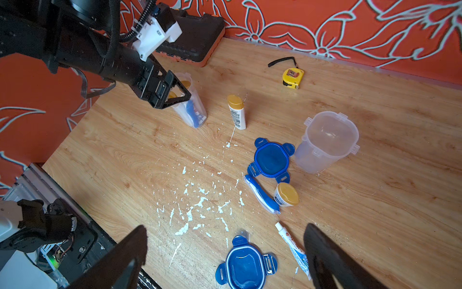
Query: Which side would I find the loose tube near 292,247 on relative to my fingers, left or right? Reply in plain English.
Result: Right!
Query: Which side would I find the standing bottle near 237,112 on relative to my fingers, left or right? Reply in plain English.
Result: Right!
Query: wrist view, how much up or down to line the jaws with the loose tube near 292,247? Reply in plain English.
Result: You need 9.3in down.
Query: After going 5in forward, am I still short of the standing bottle near 237,112? Yes or no?
Result: yes
Query: What forward advance puts the fingertips level with the loose tube near 292,247? Reply in plain English.
Result: 5.5in more.
